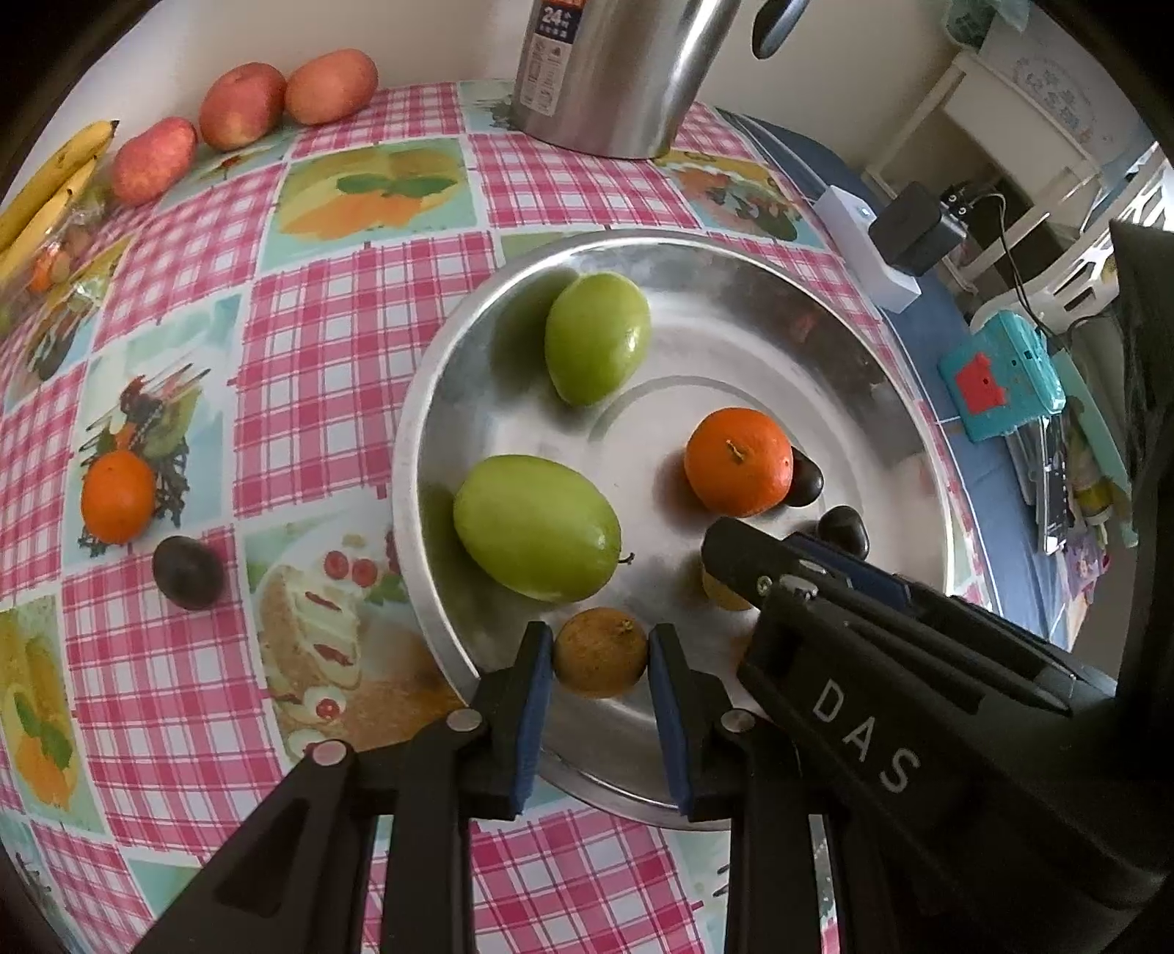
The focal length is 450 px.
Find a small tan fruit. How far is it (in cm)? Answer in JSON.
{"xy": [601, 647], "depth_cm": 10.6}
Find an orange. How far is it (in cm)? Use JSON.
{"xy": [739, 461], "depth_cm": 14.3}
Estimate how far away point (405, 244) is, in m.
0.17
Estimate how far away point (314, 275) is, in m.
0.16
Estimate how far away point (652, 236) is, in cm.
16.6
